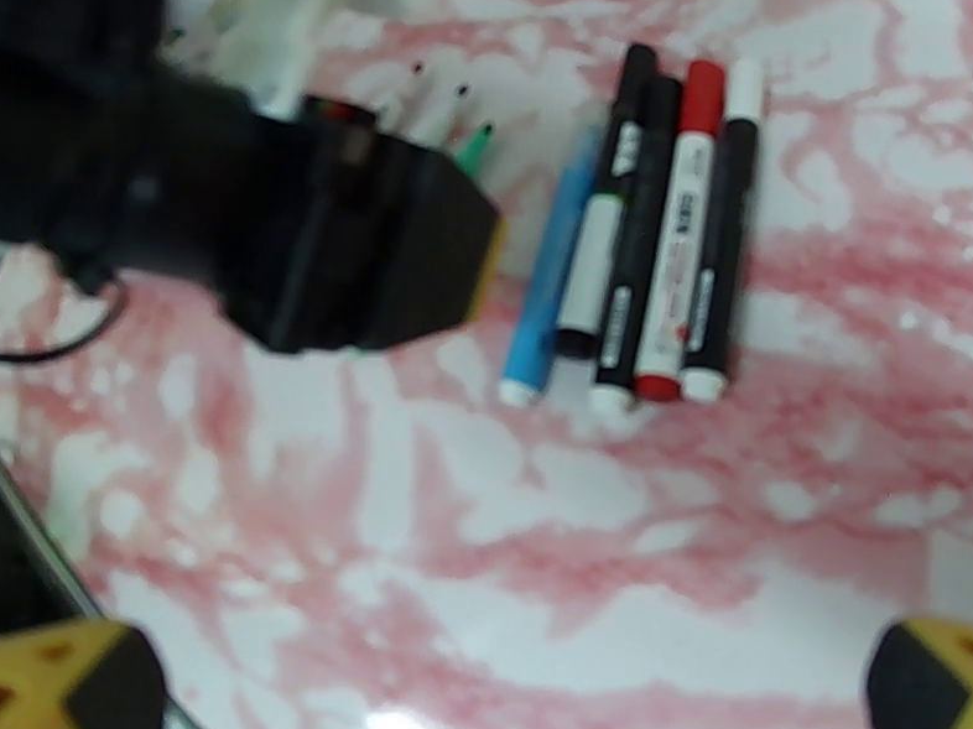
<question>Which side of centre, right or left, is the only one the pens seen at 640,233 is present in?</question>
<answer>Right</answer>
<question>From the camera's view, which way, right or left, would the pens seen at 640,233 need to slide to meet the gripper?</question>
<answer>Left</answer>
